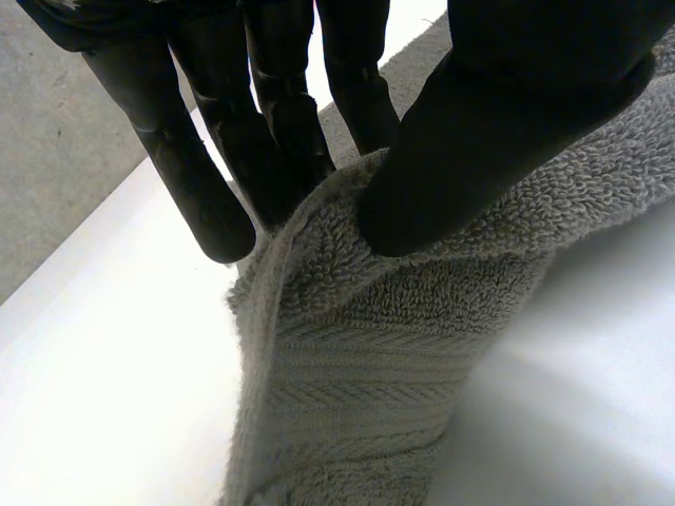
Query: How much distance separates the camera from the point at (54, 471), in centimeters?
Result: 26.8 cm.
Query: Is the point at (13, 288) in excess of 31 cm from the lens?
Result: Yes.
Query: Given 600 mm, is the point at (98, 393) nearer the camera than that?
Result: Yes.
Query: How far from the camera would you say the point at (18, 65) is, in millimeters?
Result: 516 mm.
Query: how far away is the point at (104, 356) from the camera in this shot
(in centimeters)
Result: 32.0 cm.
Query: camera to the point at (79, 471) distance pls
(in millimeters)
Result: 255 mm.
